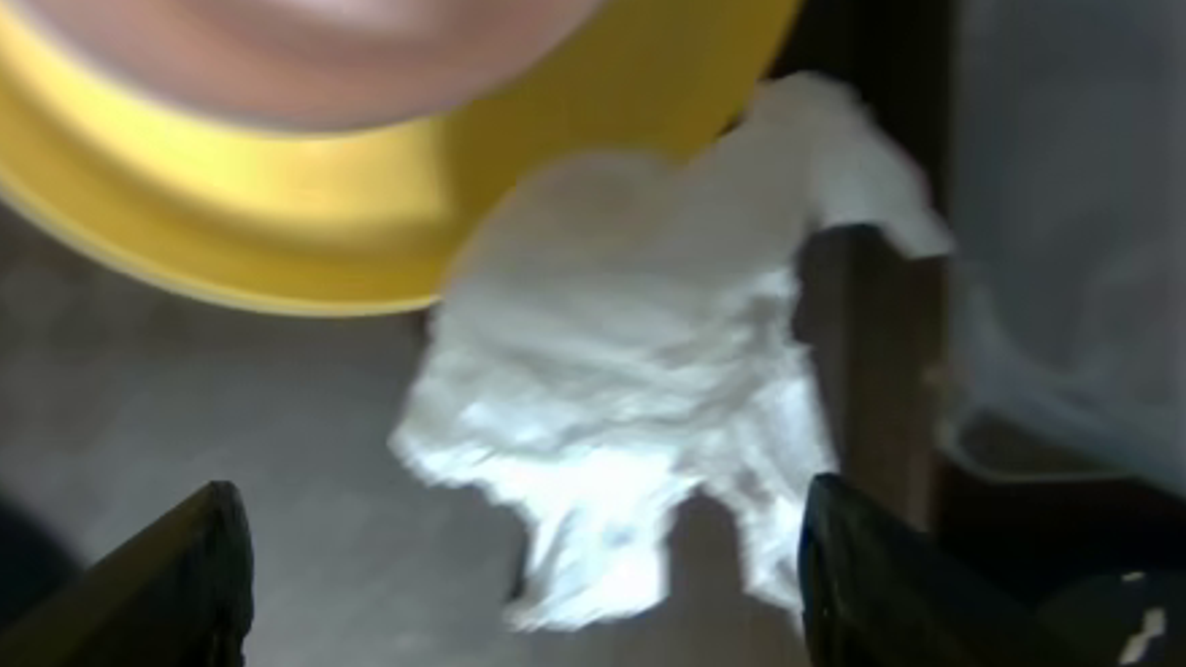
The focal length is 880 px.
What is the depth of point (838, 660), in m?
0.08
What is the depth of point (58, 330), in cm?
17.9
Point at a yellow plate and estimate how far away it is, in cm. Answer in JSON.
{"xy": [266, 222], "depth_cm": 17.9}
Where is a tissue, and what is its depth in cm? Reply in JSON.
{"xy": [614, 387], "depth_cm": 16.0}
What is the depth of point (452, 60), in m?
0.14
